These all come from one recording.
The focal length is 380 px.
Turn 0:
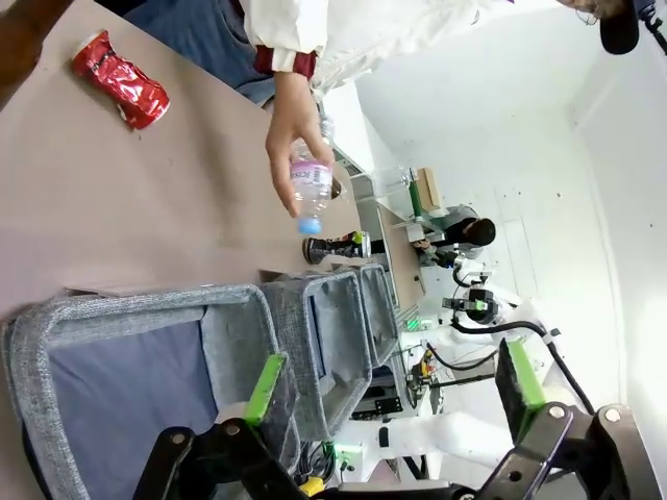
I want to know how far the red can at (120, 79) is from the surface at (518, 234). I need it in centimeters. 350 centimetres
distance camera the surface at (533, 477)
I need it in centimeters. 6 centimetres
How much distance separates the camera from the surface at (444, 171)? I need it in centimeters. 355 centimetres
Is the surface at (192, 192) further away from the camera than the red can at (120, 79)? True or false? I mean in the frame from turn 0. true
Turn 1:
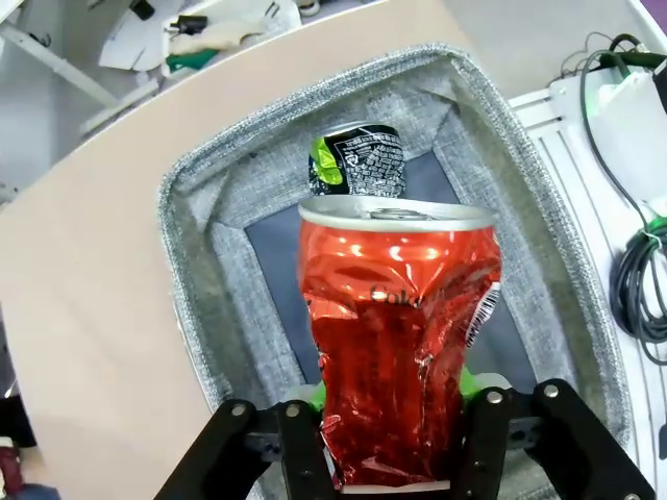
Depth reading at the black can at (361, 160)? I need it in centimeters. 24 centimetres
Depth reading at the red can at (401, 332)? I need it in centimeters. 9 centimetres
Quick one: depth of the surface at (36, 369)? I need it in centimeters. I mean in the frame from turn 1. 31 centimetres
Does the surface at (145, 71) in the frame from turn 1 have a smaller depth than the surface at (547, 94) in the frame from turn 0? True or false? true
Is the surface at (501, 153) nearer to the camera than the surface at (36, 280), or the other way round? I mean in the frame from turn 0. the surface at (36, 280)
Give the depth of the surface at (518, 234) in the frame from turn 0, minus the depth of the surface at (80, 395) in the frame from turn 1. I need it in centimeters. 293 centimetres
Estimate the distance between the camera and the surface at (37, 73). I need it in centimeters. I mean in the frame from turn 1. 110 centimetres
